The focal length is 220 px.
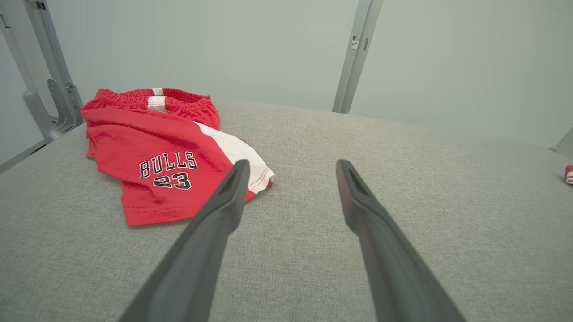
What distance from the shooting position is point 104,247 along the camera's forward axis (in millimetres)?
181

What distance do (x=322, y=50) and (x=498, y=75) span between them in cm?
63.1

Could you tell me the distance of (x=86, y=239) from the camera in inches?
7.24

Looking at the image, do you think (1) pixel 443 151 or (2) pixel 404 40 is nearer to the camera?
(1) pixel 443 151

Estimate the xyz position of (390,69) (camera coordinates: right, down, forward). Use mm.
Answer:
(359, -289, 743)

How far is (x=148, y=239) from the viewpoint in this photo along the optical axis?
0.191 m

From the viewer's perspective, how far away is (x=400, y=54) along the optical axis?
2.338ft

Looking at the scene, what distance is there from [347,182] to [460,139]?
49.2cm

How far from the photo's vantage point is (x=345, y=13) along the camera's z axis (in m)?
0.649

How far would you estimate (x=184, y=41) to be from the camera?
70.7 cm

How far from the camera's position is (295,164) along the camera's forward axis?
293 mm

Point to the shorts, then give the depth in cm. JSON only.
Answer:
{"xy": [151, 148], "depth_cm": 26.1}

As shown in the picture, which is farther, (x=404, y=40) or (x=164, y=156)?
(x=404, y=40)

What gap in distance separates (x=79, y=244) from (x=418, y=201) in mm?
351

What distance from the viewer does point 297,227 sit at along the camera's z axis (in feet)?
0.712

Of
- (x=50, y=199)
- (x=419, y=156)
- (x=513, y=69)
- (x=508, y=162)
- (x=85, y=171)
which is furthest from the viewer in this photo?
(x=513, y=69)

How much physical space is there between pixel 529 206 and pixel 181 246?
0.430m

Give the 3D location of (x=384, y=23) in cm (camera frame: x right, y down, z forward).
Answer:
(30.7, -40.8, 66.7)
